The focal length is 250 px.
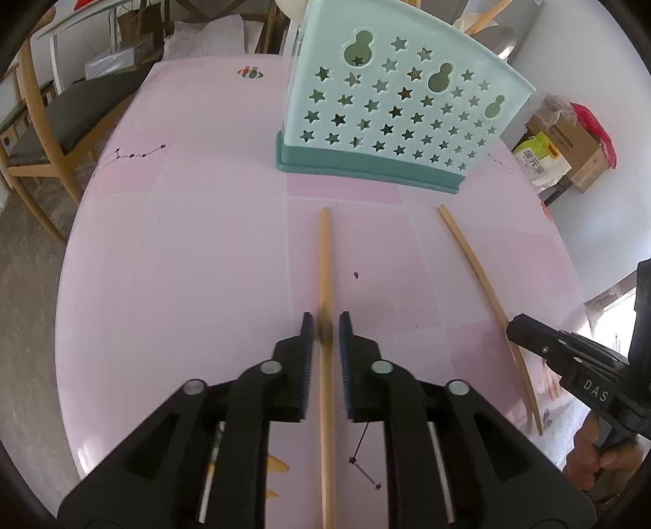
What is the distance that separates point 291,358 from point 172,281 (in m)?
0.084

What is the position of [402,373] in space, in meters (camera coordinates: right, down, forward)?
(0.025, 0.038, 0.074)

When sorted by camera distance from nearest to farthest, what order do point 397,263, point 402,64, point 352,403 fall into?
point 352,403, point 402,64, point 397,263

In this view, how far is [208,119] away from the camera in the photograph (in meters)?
0.193

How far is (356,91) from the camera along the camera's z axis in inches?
5.13

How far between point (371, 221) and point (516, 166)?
413 millimetres

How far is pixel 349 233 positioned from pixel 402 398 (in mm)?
119

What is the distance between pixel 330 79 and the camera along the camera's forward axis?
12.1 centimetres

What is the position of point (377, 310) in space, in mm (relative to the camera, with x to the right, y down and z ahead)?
(30, 31, 144)

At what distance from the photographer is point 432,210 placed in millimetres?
204

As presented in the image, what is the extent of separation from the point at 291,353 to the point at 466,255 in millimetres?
168

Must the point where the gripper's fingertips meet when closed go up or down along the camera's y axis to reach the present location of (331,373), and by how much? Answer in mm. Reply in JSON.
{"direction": "down", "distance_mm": 24}

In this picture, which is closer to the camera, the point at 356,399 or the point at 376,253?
the point at 356,399

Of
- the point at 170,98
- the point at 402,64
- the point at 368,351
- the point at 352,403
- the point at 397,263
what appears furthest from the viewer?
the point at 170,98

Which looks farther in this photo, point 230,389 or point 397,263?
point 397,263

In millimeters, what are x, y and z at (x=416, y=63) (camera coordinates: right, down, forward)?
(54, -119, 110)

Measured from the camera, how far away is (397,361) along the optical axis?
0.131 meters

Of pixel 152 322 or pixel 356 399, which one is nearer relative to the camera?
pixel 356 399

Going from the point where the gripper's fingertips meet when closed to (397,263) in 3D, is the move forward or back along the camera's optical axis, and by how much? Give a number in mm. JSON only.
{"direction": "forward", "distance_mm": 34}

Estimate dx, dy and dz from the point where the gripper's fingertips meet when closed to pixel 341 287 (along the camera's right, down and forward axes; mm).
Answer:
(8, -18, 15)

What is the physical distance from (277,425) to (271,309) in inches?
2.41

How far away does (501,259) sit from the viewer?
20.2 cm

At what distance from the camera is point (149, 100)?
197 millimetres

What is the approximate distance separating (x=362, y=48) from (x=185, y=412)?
18.0 cm

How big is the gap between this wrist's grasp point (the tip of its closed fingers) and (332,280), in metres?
0.027

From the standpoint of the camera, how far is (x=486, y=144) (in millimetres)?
174

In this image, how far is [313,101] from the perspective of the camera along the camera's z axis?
0.134 metres
